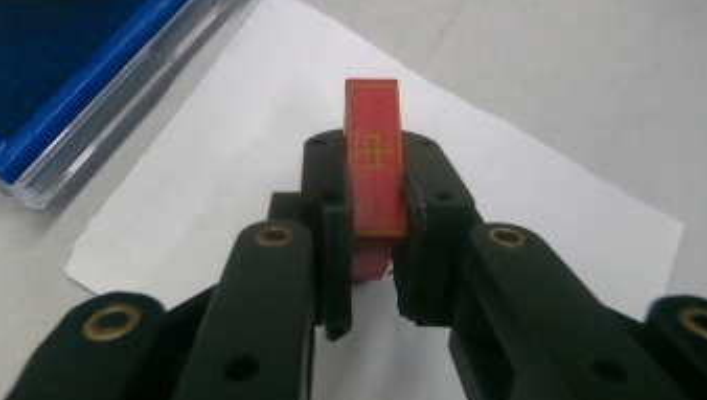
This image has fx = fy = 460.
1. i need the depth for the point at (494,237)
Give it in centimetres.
8.1 cm
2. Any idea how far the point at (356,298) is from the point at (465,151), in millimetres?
55 mm
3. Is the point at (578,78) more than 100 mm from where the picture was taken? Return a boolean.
True
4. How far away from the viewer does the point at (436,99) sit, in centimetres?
14.2 cm
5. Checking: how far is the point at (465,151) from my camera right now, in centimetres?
13.7 cm
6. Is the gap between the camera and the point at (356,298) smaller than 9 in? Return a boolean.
True
